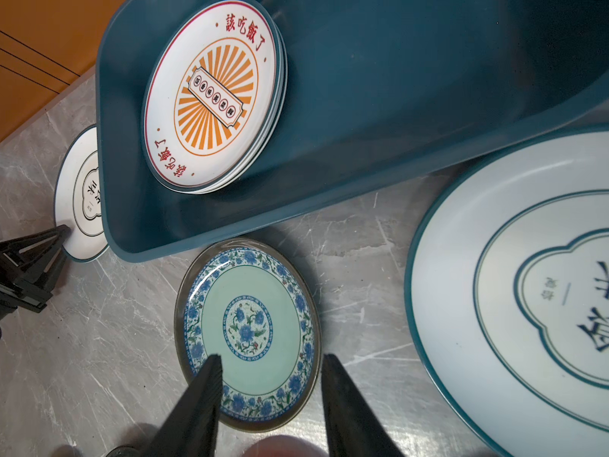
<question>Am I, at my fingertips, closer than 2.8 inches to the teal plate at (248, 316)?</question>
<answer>no</answer>
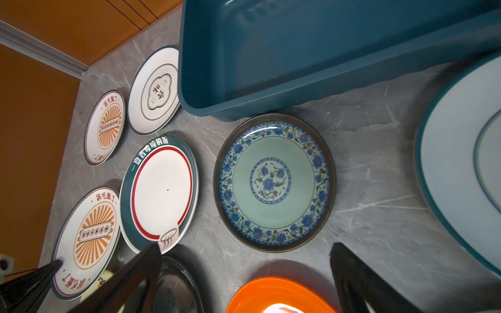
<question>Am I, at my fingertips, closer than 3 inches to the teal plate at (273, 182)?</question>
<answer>no</answer>
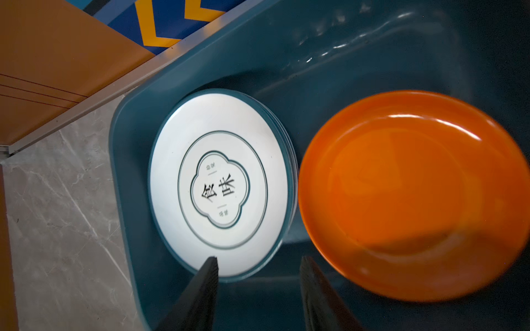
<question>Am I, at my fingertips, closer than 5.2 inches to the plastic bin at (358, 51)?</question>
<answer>no</answer>
